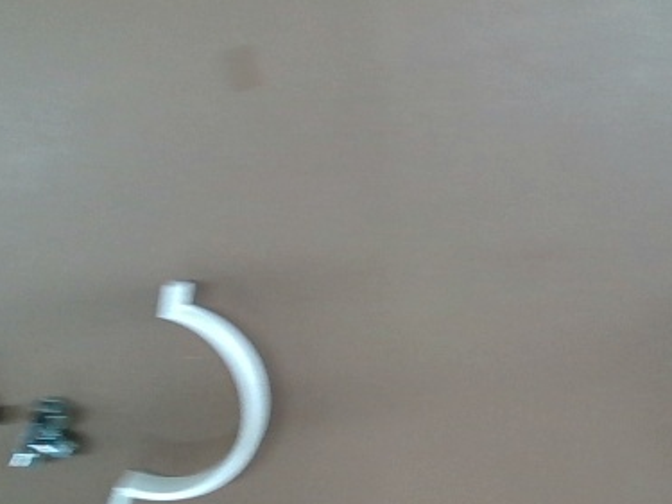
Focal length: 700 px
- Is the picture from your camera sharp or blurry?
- Somewhat blurry
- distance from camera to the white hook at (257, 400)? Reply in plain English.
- Its depth is about 54.5 cm.
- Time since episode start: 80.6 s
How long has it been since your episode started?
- 80.6 s
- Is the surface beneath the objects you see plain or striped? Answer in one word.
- Plain
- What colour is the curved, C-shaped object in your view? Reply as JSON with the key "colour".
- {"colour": "white"}
